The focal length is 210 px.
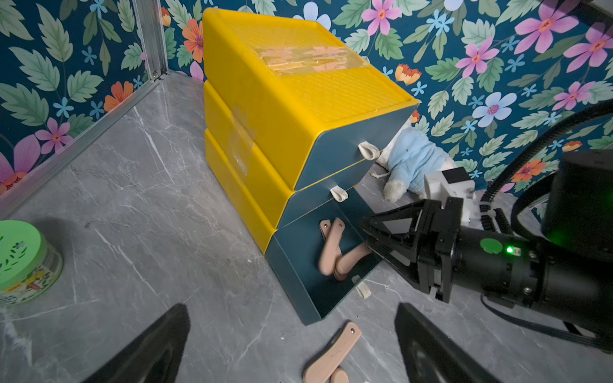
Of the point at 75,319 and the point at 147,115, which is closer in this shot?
the point at 75,319

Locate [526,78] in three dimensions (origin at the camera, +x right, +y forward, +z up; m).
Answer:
(0.541, 0.500, 0.252)

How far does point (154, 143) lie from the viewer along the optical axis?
0.392m

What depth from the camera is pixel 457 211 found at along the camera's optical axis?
0.212 m

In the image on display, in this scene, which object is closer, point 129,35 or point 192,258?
point 192,258

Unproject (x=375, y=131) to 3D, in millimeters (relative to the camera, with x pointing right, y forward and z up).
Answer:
(88, 235, 63)

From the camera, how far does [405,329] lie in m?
0.092

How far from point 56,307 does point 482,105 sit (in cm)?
87.3

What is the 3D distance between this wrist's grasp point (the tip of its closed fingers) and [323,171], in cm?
15.0

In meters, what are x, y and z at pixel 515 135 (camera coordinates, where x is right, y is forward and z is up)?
(0.614, 0.597, 0.152)

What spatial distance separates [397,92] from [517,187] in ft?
2.534

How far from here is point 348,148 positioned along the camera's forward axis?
0.224 m

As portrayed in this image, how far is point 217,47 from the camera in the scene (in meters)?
0.229

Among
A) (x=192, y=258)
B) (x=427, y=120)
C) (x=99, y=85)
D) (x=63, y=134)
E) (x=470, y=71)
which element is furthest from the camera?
(x=427, y=120)

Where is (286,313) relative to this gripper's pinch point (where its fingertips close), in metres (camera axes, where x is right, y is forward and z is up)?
(-0.014, 0.197, -0.104)

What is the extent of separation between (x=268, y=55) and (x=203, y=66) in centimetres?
43.5

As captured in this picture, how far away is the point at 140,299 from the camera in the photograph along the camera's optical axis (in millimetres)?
255

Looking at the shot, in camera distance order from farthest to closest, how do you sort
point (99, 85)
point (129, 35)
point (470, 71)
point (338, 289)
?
point (470, 71)
point (129, 35)
point (99, 85)
point (338, 289)

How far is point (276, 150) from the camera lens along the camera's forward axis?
21.0cm

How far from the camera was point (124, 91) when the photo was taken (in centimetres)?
48.6

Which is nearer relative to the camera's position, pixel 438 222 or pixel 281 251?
pixel 438 222

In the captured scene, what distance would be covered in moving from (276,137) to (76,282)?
0.281m

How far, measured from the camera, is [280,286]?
0.311 metres

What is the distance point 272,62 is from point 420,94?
0.497 metres

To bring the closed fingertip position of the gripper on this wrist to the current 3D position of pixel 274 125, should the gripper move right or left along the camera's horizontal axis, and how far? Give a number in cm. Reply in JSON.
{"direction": "left", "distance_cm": 2.1}

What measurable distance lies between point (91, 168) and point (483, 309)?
0.713m

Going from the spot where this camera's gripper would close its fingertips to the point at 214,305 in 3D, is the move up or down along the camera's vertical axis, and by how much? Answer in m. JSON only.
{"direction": "down", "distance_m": 0.085}
